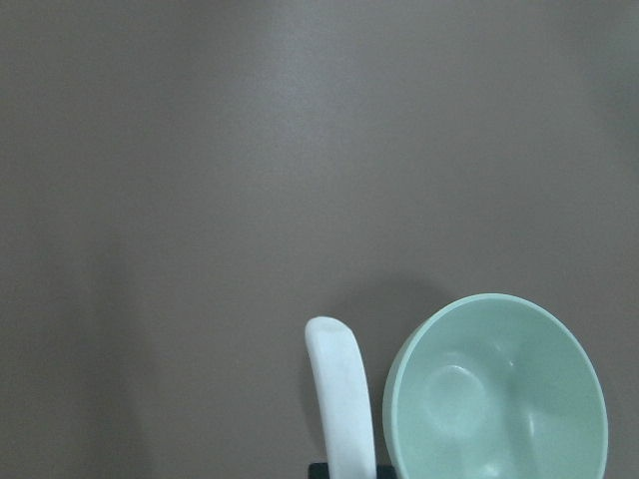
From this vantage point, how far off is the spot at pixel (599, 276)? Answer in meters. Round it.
About 0.36 m.
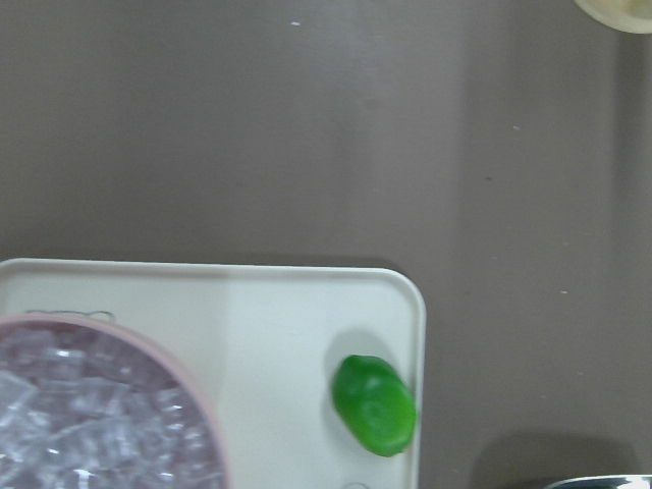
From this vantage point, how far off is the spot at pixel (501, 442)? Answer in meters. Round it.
About 0.35 m.
